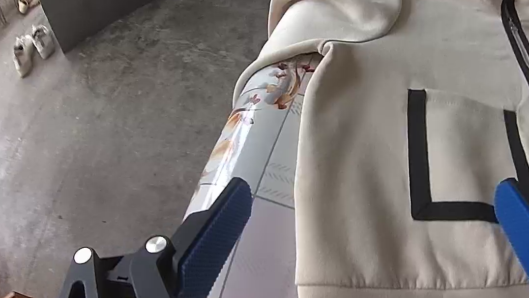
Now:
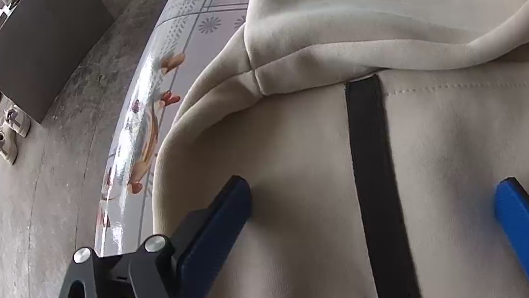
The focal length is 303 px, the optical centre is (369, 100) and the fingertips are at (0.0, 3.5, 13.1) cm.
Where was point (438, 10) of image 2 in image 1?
[457, 75]
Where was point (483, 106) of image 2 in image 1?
[470, 116]
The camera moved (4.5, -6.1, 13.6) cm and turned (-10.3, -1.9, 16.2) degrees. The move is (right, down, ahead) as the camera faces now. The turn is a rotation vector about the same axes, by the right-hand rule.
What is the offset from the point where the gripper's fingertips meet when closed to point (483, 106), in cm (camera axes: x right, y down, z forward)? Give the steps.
In image 1: (470, 116)
Lens distortion: small
Corrected for the turn = (470, 116) rotated by (10.3, 1.9, -16.2) degrees = (476, 31)
Shift in y = 31 - 106 = -75 px
Pixels from centre = 31 - 100 = -69 px
Depth = (focal length * move down - pixels from centre * move ahead) / shift = (303 * (-6.1) - (-69) * 13.6) / (-75) = (-1848.3 - (-938.4)) / (-75) = -909.9 / (-75) = 12.1 cm
Right of the camera: about 4.8 cm
Down from the camera: about 0.3 cm
Offset = (right, down, depth) - fingertips = (4.8, 0.3, 12.1) - (0.0, 3.5, 13.1) = (4.8, -3.2, -1.0) cm
Is that point where the fingertips would close? no
